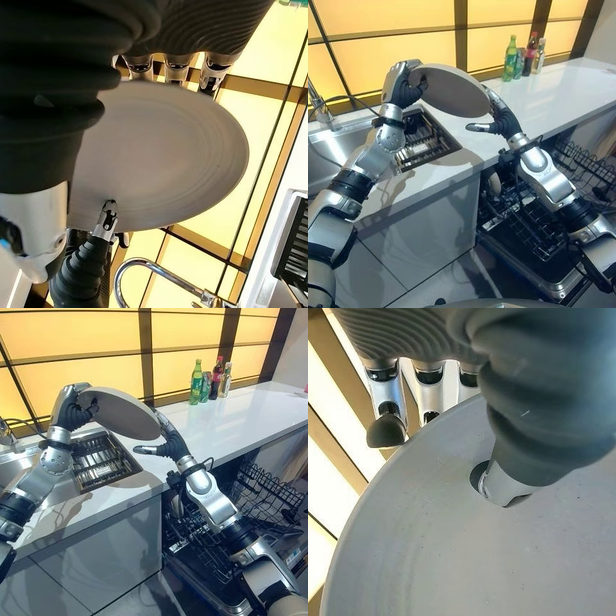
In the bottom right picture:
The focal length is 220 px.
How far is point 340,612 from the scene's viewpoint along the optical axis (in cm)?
7.9

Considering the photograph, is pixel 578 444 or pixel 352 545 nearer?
pixel 578 444

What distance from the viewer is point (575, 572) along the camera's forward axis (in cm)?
10.1

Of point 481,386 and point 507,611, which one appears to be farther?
point 507,611

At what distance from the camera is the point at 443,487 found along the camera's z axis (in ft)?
0.312

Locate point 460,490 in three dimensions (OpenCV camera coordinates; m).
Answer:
(-0.001, 0.013, 0.099)

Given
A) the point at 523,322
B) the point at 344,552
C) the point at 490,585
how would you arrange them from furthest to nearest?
the point at 490,585 > the point at 344,552 > the point at 523,322

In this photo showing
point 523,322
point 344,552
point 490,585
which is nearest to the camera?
point 523,322

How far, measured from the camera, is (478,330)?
4.6 centimetres

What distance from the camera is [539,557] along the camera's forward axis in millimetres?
105

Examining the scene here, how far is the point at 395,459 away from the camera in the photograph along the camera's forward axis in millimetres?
82

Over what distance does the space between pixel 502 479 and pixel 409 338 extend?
0.049 meters

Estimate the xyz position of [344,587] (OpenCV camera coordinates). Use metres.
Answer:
(-0.041, 0.044, 0.074)

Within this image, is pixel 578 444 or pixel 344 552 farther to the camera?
pixel 344 552

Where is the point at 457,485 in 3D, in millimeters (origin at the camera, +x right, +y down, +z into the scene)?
(-2, 10, 97)

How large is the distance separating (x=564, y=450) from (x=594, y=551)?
7.3 cm

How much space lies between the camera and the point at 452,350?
0.065 metres

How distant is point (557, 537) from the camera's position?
0.106 m

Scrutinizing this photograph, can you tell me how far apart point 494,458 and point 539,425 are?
0.070ft

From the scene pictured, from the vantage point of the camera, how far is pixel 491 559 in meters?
0.104

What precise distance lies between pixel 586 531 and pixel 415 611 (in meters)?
0.082

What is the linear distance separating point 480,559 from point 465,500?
29 mm

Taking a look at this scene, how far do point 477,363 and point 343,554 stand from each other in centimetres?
7.7
